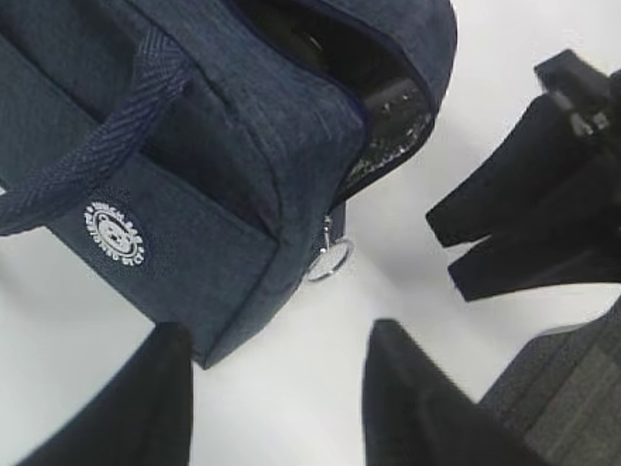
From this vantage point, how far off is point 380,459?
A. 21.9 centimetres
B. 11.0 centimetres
B. 11.0 centimetres

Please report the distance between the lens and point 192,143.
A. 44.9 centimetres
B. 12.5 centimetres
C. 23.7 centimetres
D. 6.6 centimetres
C. 23.7 centimetres

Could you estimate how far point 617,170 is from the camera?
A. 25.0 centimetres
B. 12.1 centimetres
A. 25.0 centimetres

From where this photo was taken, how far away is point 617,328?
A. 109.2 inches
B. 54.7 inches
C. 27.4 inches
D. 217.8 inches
B. 54.7 inches

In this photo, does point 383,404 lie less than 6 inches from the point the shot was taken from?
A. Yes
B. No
A. Yes

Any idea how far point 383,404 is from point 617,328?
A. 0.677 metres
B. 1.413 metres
B. 1.413 metres

